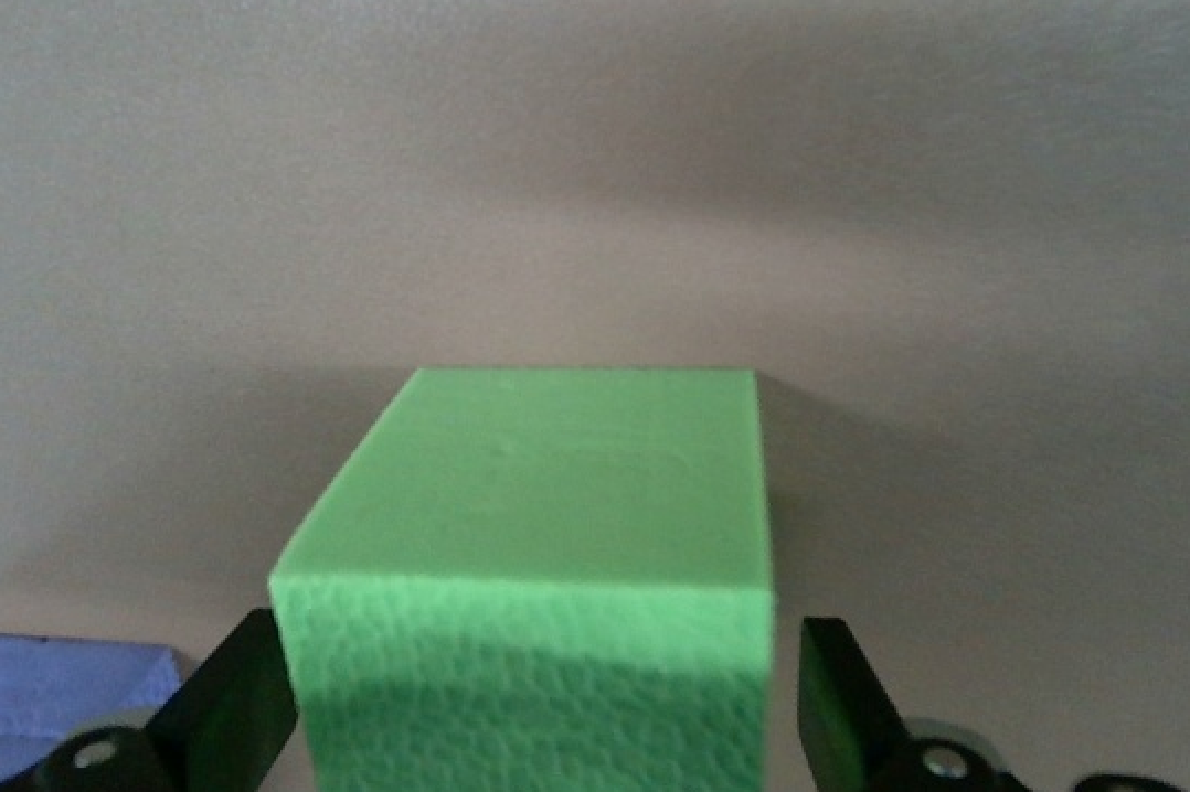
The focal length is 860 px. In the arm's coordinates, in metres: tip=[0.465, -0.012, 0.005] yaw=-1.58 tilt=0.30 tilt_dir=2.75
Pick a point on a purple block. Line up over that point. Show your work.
Purple block: at (23, 702)
Where the gripper would land: (558, 620)
Gap right in the picture: about -0.111 m
Gap up in the picture: about -0.016 m
Picture right, in the arm's axes = (cos(yaw), sin(yaw)) = (cos(-1.58), sin(-1.58)) = (-0.009, -1.000)
Picture up, in the arm's axes = (-sin(yaw), cos(yaw)) = (1.000, -0.009)
Move = gap right * picture right + gap up * picture up = -0.111 * (-0.009, -1.000) + (-0.016) * (1.000, -0.009) = (-0.015, 0.111) m
New position = tip + move = (0.465, -0.012) + (-0.015, 0.111) = (0.450, 0.099) m
Distance to move = sqrt((-0.015)^2 + 0.111^2) = 0.112 m
Lined up before the move (within 0.02 m)? 0.112 >= 0.02, so no
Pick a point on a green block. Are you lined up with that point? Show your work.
Green block: at (544, 616)
Where the gripper would land: (558, 620)
Gap right in the picture: about 0.011 m
Gap up in the picture: about 0.051 m
Picture right, in the arm's axes = (cos(yaw), sin(yaw)) = (cos(-1.58), sin(-1.58)) = (-0.009, -1.000)
Picture up, in the arm's axes = (-sin(yaw), cos(yaw)) = (1.000, -0.009)
Move = gap right * picture right + gap up * picture up = 0.011 * (-0.009, -1.000) + 0.051 * (1.000, -0.009) = (0.051, -0.011) m
New position = tip + move = (0.465, -0.012) + (0.051, -0.011) = (0.516, -0.023) m
Distance to move = sqrt(0.051^2 + (-0.011)^2) = 0.052 m
Lined up (within 0.02 m)? 0.052 >= 0.02, so no
